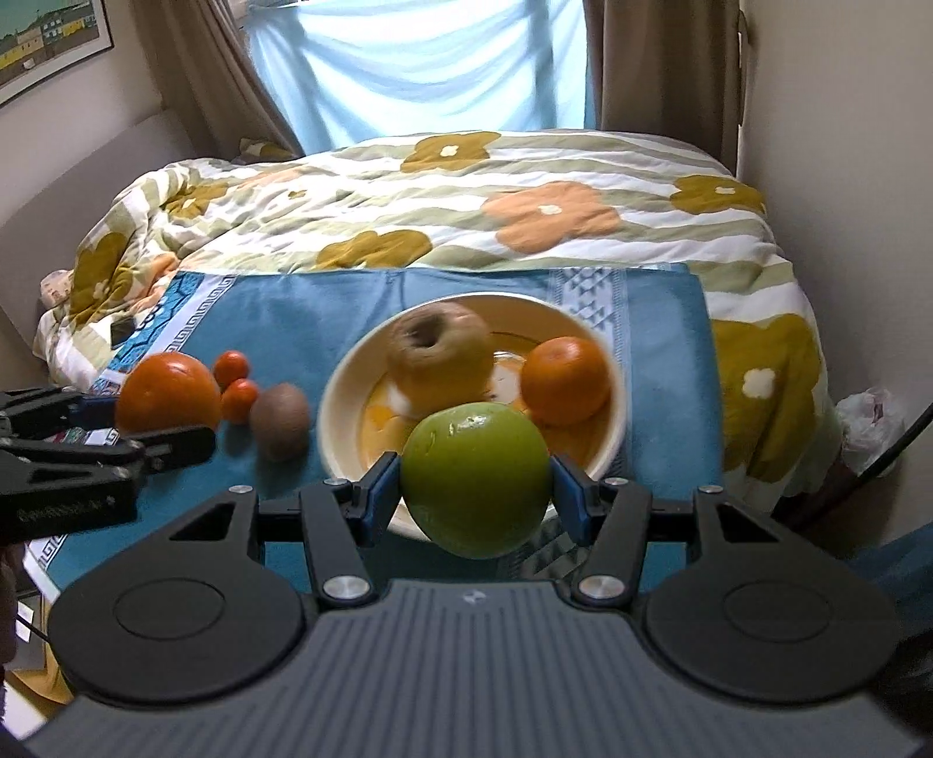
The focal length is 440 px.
To reach the bowl at <526, 316>, the teal cloth at <296, 325> would have to move horizontally in the image, toward the right.
Horizontal move in the image needed to bring the green apple at <477, 462> to the teal cloth at <296, 325>: left.
Sliding the green apple at <477, 462> over to the bowl at <526, 316> would move it in the image in this vertical direction: up.
